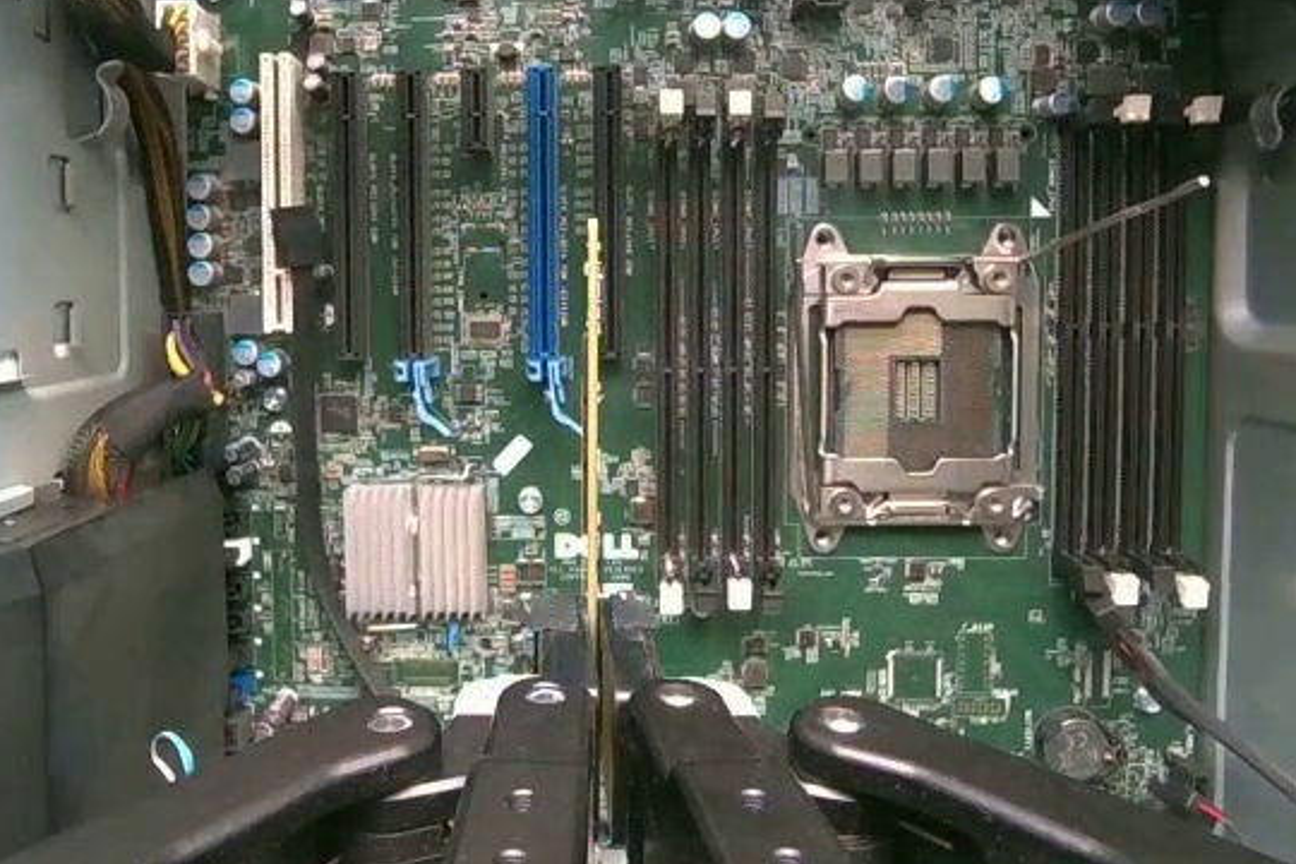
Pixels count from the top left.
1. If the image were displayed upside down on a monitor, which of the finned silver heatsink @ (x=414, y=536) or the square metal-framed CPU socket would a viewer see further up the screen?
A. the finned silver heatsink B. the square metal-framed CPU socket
A.
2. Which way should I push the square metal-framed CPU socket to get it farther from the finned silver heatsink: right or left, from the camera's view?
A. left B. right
B.
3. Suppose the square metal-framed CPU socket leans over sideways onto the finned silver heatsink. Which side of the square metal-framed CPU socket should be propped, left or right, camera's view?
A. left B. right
A.
